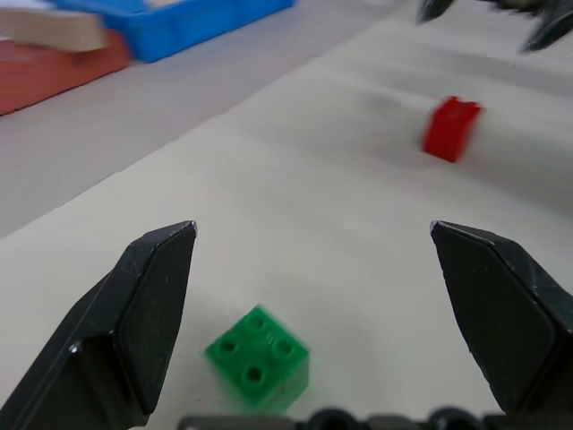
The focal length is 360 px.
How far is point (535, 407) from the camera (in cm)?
6.4
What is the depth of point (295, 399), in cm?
15.6
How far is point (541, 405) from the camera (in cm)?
6.3
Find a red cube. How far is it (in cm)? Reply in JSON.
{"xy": [450, 129], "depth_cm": 26.6}
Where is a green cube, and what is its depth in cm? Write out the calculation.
Pixel: (259, 360)
Edges: (232, 391), (295, 337)
Apparent span = √((295 - 232)² + (391 - 337)²) = 83 px
True span ≈ 3.1 cm
Depth = focal length · true span / apparent span = 360 · 3.1 / 83 = 13.4 cm
